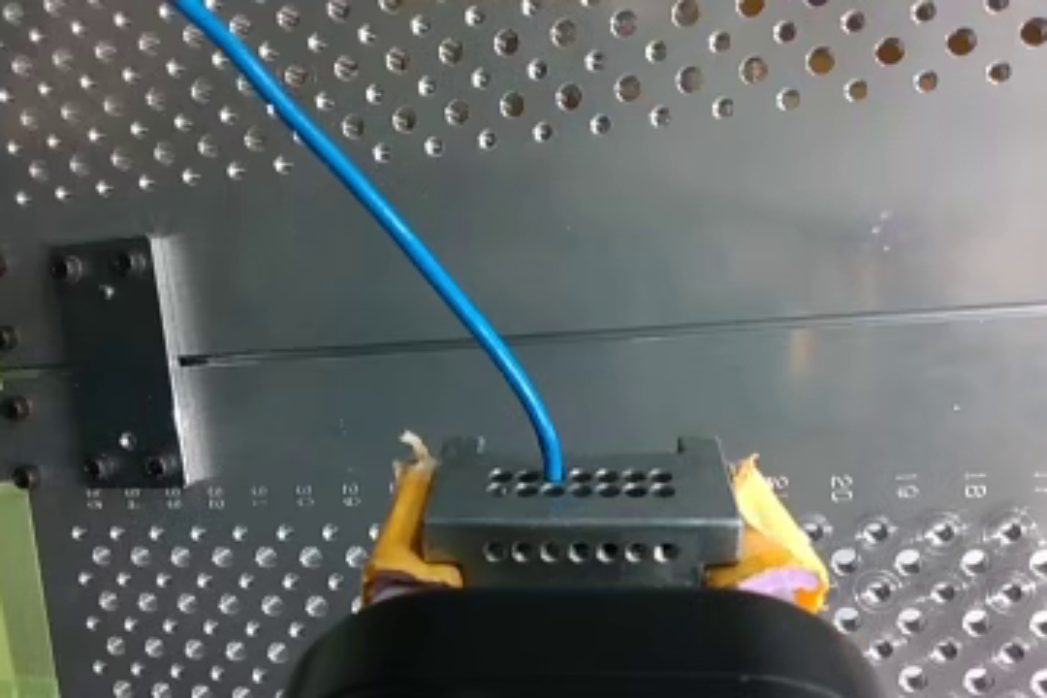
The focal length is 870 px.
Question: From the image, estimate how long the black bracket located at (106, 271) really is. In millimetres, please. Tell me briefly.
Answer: 97 millimeters.

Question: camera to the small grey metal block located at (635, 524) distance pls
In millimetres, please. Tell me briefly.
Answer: Estimated at 107 millimeters.

